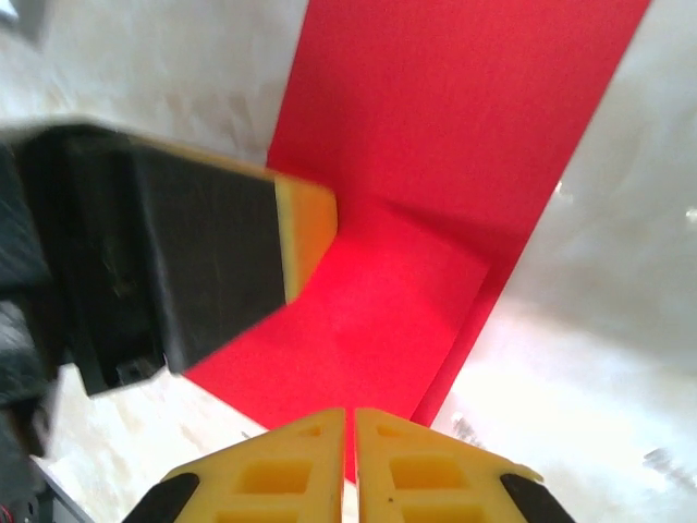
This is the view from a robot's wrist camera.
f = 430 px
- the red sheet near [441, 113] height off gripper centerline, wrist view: Up: 0.06 m
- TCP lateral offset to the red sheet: Right: 0.03 m
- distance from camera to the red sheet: 0.13 m
